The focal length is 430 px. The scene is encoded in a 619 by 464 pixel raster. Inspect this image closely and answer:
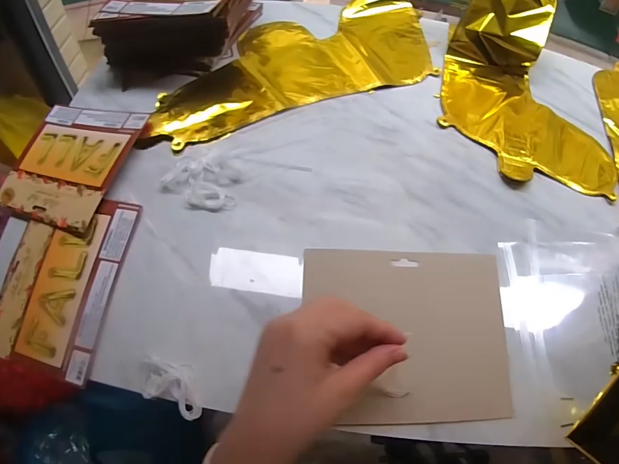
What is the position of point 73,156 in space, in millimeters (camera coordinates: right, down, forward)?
(-306, -105, 486)

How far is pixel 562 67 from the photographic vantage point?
0.568 m

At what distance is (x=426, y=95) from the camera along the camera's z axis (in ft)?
1.701

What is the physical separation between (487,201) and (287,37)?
0.374 metres

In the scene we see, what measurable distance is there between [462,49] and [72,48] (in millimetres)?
1091

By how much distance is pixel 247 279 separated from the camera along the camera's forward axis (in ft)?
1.335

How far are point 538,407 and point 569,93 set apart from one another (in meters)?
0.465

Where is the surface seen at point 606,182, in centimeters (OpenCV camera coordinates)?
(36.8, -7.6, 44.9)

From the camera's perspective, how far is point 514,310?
1.252 ft

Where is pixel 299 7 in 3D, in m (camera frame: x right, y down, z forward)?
(-0.031, -0.359, 0.622)

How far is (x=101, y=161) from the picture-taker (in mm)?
466

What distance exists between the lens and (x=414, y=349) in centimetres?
36.6

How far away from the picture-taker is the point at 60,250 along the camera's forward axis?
42.6cm

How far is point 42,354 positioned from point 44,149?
0.278 m

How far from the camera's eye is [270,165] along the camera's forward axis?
1.549 ft

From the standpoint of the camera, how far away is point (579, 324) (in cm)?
36.8

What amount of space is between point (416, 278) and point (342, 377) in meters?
0.171
